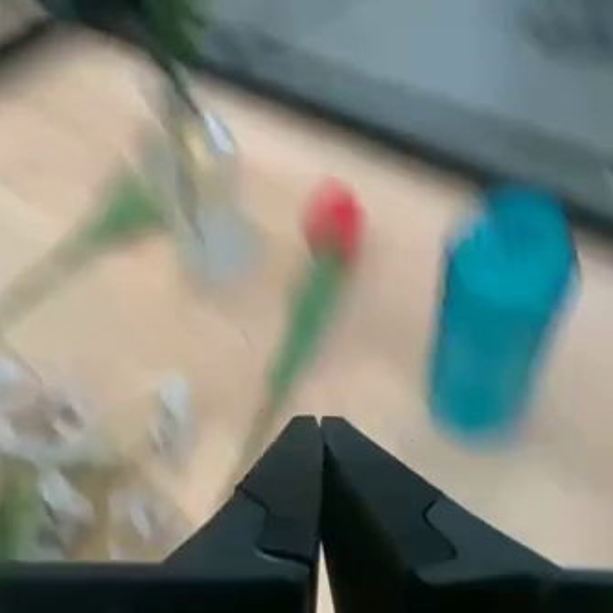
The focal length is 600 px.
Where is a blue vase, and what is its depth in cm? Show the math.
Location: (510, 260)
Edges: (441, 301), (555, 320)
Apparent span = √((555 − 441)² + (320 − 301)²) = 116 px
Actual span ≈ 4.6 cm
Depth = focal length × actual span / apparent span = 600 × 4.6 / 116 = 23.8 cm
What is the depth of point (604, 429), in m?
0.311
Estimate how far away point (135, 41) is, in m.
0.606
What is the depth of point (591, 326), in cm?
34.7
